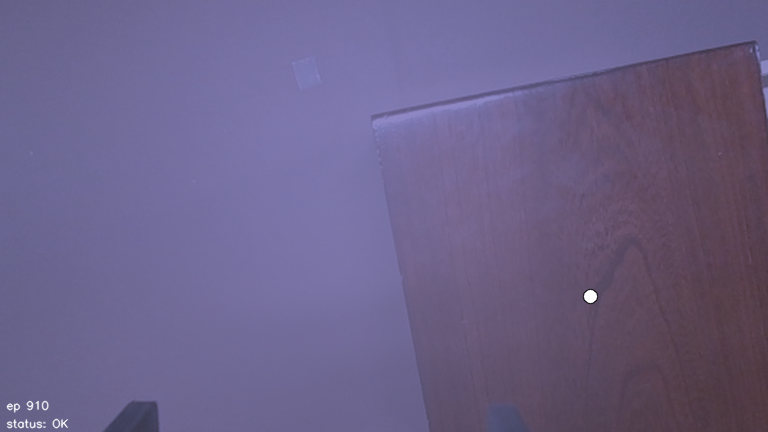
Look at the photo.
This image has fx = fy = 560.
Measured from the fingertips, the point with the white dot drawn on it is 27.3 cm away.
